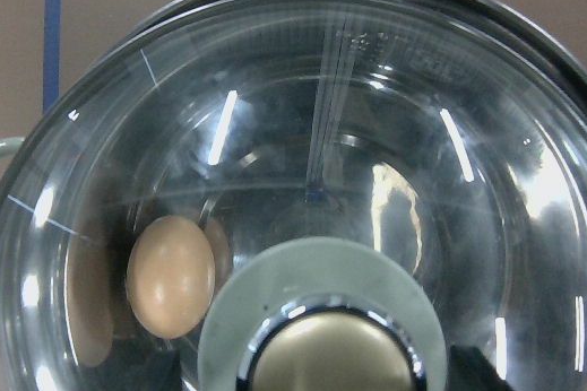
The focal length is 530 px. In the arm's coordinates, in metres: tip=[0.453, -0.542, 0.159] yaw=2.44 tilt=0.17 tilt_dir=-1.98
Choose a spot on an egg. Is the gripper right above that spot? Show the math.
Egg: at (171, 267)
Where the gripper would land: (311, 366)
Error right in the image ≈ -0.063 m
Error up in the image ≈ 0.022 m
Image right, in the arm's axes = (cos(yaw), sin(yaw)) = (cos(2.44), sin(2.44)) = (-0.764, 0.645)
Image up, in the arm's axes = (-sin(yaw), cos(yaw)) = (-0.645, -0.764)
Move = error right * image right + error up * image up = -0.063 * (-0.764, 0.645) + 0.022 * (-0.645, -0.764) = (0.034, -0.057) m
Goal = tip + move = (0.453, -0.542) + (0.034, -0.057) = (0.487, -0.599) m
Distance to move = sqrt(0.034^2 + (-0.057)^2) = 0.066 m
Lined up (within 0.02 m)? 0.066 >= 0.02, so no
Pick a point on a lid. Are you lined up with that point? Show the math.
Lid: at (374, 109)
Where the gripper would land: (311, 366)
Error right in the image ≈ 0.036 m
Error up in the image ≈ 0.096 m
Image right, in the arm's axes = (cos(yaw), sin(yaw)) = (cos(2.44), sin(2.44)) = (-0.764, 0.645)
Image up, in the arm's axes = (-sin(yaw), cos(yaw)) = (-0.645, -0.764)
Move = error right * image right + error up * image up = 0.036 * (-0.764, 0.645) + 0.096 * (-0.645, -0.764) = (-0.089, -0.050) m
Goal = tip + move = (0.453, -0.542) + (-0.089, -0.050) = (0.364, -0.592) m
Distance to move = sqrt((-0.089)^2 + (-0.050)^2) = 0.102 m
Lined up (within 0.02 m)? 0.102 >= 0.02, so no
